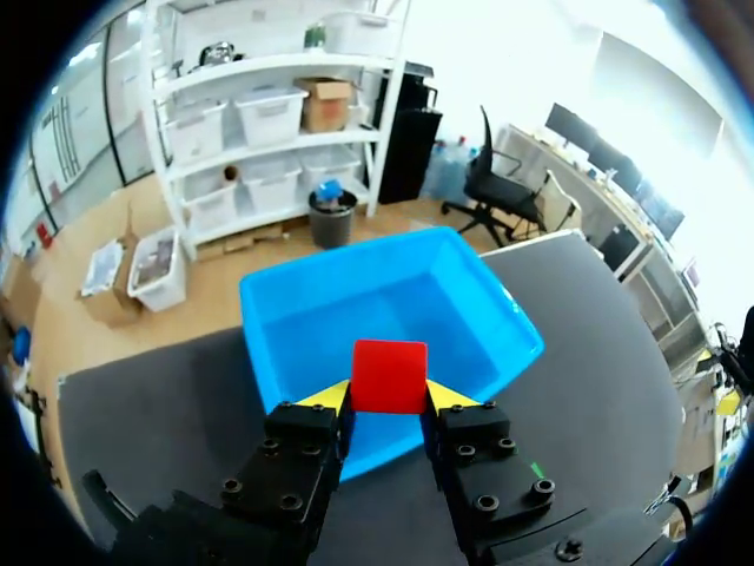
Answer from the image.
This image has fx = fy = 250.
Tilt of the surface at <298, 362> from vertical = 86°
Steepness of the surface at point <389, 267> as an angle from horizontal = 86°
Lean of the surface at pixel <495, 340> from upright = 2°
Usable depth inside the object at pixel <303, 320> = 7 centimetres
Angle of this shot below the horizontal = 50°
